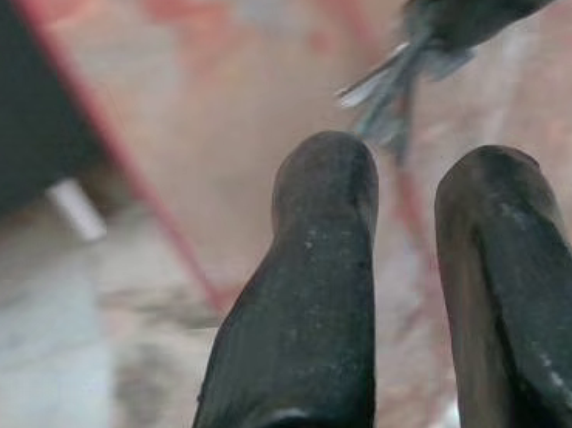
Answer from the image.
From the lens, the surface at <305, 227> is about 7 cm away.
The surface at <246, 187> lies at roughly 31 cm from the camera.
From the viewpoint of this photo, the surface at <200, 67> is 26 cm away.
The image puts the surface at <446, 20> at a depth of 16 cm.
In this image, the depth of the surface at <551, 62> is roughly 45 cm.
